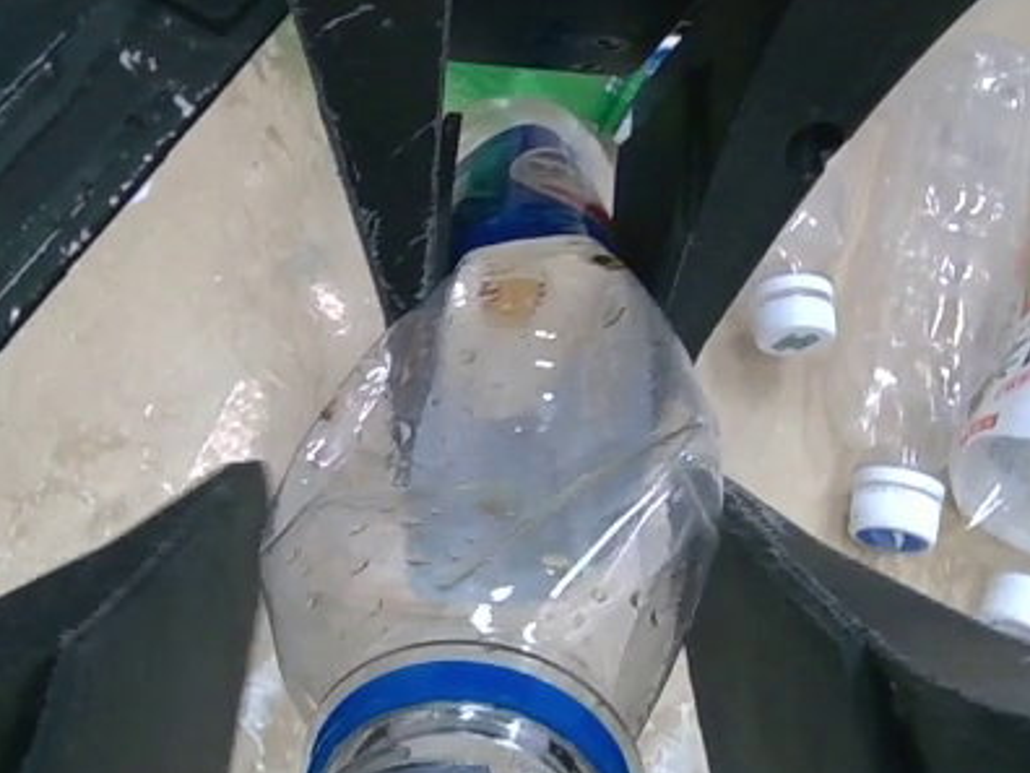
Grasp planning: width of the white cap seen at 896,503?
Roughly 2.9 cm.
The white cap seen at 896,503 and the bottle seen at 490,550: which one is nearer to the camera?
The bottle.
